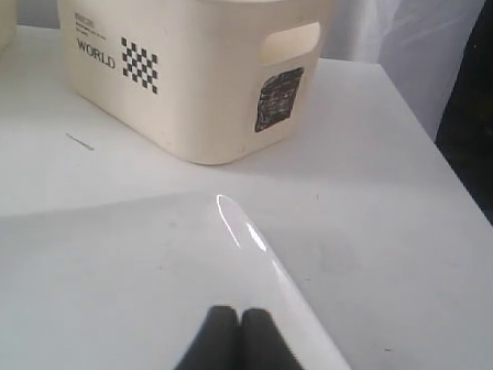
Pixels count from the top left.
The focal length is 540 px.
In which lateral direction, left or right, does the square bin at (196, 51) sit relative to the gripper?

Left

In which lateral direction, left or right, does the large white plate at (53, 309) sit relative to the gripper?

Left

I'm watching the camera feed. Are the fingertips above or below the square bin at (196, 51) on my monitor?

Below

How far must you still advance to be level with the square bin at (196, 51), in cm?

About 30.4 cm

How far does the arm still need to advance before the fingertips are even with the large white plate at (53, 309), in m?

About 0.181 m

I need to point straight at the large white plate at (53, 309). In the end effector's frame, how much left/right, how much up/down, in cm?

10.7 cm to the left; 10.3 cm down

